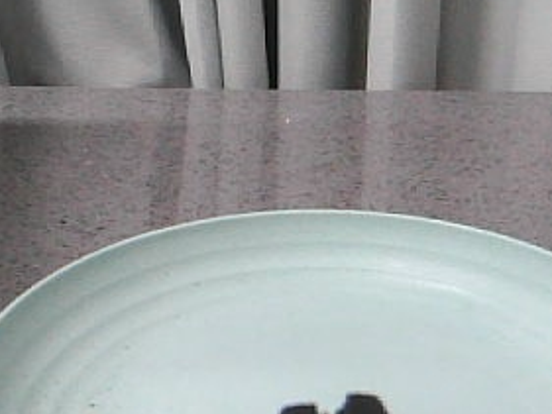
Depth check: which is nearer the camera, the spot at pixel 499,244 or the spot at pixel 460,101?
The spot at pixel 499,244
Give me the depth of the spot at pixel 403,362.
Approx. 30.7 centimeters
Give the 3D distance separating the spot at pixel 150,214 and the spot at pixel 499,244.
Approx. 16.6 centimeters
